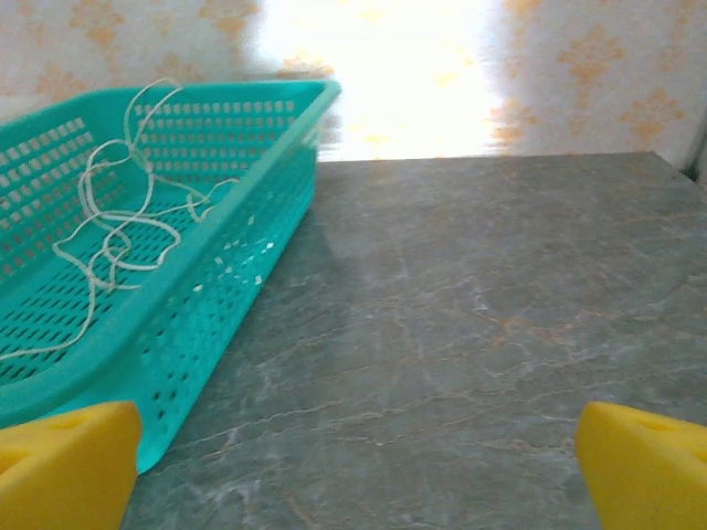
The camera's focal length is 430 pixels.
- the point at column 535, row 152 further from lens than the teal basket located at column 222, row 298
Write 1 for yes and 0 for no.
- 1
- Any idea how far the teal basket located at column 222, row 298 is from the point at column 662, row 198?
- 38.2 centimeters
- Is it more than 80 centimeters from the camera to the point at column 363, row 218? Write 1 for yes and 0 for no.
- 0
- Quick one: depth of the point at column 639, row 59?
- 41.6 centimeters
